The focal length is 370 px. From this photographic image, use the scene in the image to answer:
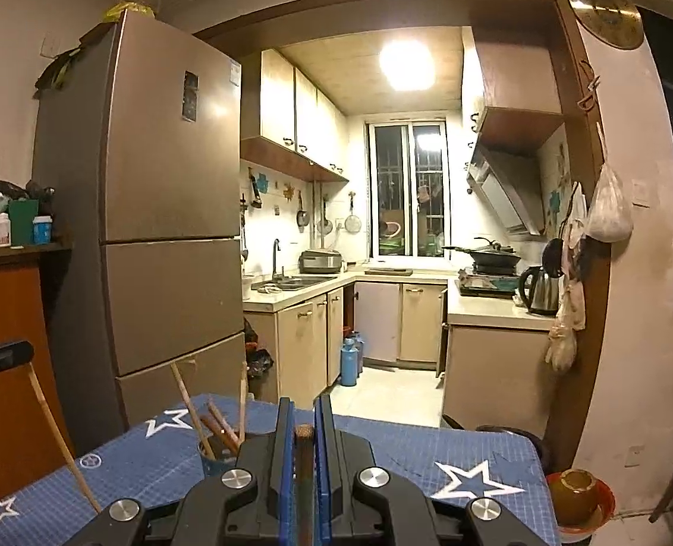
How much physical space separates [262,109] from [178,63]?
0.960 meters

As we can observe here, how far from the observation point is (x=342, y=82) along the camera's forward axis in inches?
103.04

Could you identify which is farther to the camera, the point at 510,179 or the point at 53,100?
the point at 510,179

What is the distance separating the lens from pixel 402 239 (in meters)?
3.528

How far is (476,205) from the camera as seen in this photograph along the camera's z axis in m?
3.134

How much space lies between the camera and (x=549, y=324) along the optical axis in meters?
1.331

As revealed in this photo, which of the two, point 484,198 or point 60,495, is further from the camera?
point 484,198

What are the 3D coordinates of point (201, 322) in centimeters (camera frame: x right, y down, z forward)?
(-42.6, 15.3, 110.0)

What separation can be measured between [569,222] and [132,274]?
1.438m

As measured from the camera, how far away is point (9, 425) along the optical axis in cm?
63.2

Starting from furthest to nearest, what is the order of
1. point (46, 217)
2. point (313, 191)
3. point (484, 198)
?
1. point (313, 191)
2. point (484, 198)
3. point (46, 217)

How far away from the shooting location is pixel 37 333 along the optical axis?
30.30 inches

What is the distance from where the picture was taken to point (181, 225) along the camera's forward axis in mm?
1011

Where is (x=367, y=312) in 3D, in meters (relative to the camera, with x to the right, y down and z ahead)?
(0.263, 0.330, 3.056)

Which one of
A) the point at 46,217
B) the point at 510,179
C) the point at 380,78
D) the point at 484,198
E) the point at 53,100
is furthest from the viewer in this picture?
the point at 484,198

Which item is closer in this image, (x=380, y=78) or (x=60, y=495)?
(x=60, y=495)

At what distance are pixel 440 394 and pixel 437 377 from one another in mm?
292

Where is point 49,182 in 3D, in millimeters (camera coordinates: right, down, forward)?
(-942, -337, 921)

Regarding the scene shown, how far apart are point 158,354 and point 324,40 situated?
79.08 inches

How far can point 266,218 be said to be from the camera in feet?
8.988

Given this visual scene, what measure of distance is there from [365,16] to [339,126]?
1.849 metres

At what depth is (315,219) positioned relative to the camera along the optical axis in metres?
3.523

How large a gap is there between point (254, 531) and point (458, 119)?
3.625 meters
